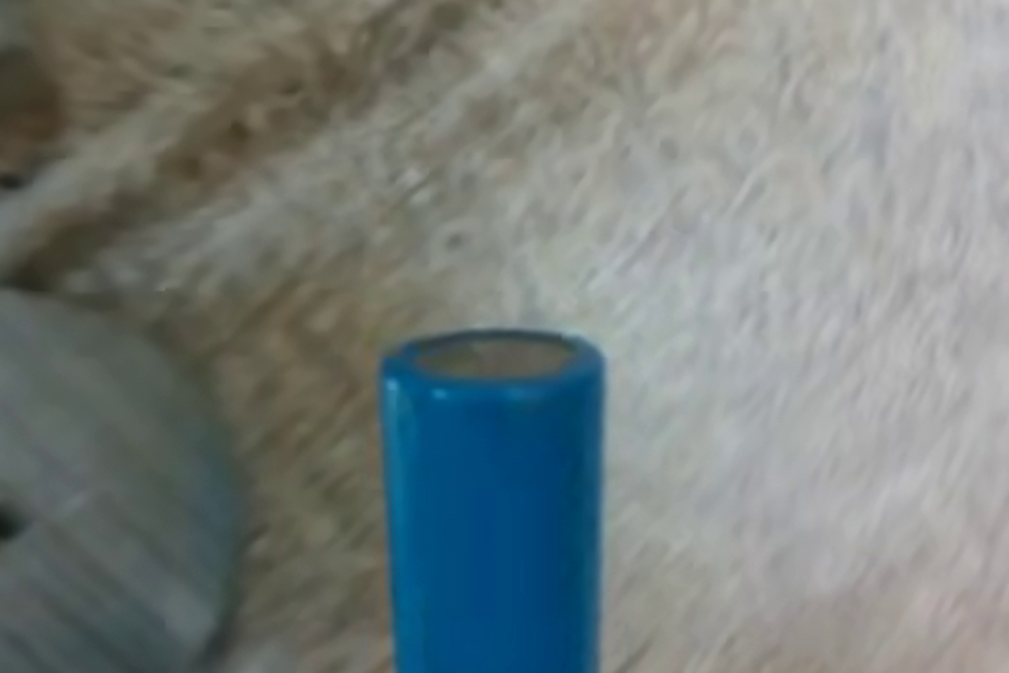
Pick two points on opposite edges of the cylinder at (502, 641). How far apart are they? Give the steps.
Physical size ≈ 1.4 cm
Edges: (395, 641), (597, 641)
Size in pixels = 597 − 395 = 202 px
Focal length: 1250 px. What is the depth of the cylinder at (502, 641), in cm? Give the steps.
Depth = focal length × physical size ÷ size in pixels = 1250 × 1.4 ÷ 202 = 8.7 cm
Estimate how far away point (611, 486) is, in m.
0.17
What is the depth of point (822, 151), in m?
0.17
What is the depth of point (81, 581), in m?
0.13
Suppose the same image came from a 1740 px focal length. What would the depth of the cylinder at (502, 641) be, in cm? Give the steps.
Depth = focal length × physical size ÷ size in pixels = 1740 × 1.4 ÷ 202 = 12.1 cm
